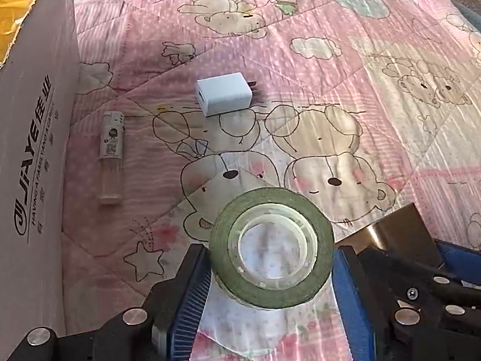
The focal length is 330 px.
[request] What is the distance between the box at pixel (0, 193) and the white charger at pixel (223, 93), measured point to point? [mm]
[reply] about 203 millimeters
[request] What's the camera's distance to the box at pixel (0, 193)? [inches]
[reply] about 4.3 inches
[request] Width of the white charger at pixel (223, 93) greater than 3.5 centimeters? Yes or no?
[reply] yes
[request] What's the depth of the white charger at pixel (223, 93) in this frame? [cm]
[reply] about 28.2 centimeters
